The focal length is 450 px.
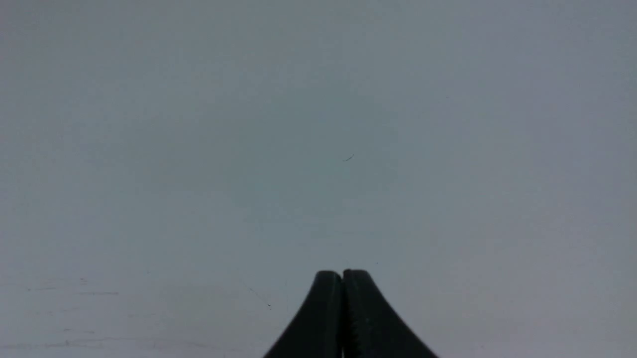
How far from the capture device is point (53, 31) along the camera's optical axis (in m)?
0.34

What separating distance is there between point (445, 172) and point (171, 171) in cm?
19.5

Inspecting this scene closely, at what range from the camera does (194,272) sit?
323 millimetres

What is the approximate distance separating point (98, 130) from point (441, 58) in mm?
252

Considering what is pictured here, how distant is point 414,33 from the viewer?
0.32m

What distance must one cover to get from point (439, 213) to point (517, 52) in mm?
126

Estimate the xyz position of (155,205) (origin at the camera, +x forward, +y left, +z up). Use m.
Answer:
(0.326, 0.124, -0.013)

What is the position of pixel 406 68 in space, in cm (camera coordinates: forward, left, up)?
(32.1, -5.6, 8.5)

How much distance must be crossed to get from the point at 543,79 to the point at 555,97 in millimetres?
15

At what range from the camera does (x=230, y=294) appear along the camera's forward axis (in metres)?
0.32

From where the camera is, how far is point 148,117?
0.33 m

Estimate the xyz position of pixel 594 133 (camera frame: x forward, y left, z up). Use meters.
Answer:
(0.314, -0.184, 0.037)

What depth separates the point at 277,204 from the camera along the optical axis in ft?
1.05

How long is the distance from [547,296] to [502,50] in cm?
17.4

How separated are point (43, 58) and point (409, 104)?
0.889ft

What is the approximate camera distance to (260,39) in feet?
1.07

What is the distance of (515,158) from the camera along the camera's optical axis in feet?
1.04

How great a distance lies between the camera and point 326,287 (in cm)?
10.2
